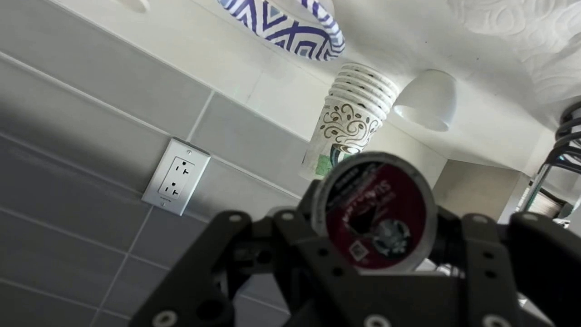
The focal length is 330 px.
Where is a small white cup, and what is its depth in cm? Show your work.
Pixel: (429, 97)
Edges: (417, 124), (441, 71)
Size in pixels = √((441 - 417)² + (124 - 71)²) = 58 px
True size ≈ 6.0 cm
Distance from the camera = focal length × true size / size in pixels = 330 × 6.0 / 58 = 34.1 cm
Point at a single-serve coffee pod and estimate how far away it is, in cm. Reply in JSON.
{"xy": [377, 213], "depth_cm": 14.3}
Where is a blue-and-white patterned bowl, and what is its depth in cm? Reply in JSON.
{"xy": [294, 34], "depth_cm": 38.0}
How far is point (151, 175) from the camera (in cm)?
54.6
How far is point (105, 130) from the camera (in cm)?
52.0
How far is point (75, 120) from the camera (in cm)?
50.7
